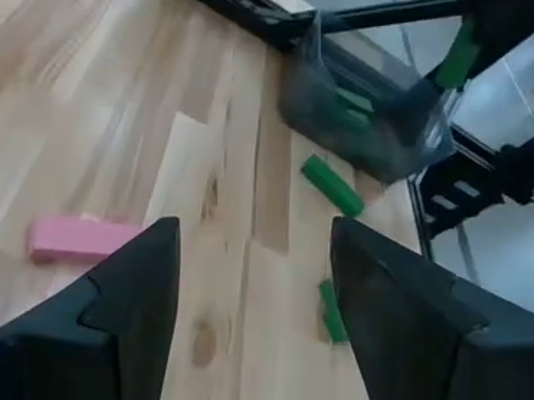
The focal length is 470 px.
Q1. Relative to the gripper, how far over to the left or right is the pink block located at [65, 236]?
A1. 10.6 centimetres left

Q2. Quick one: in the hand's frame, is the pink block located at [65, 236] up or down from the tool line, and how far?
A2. 9.1 centimetres down

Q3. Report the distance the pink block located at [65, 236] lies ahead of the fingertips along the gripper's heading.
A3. 16.3 centimetres

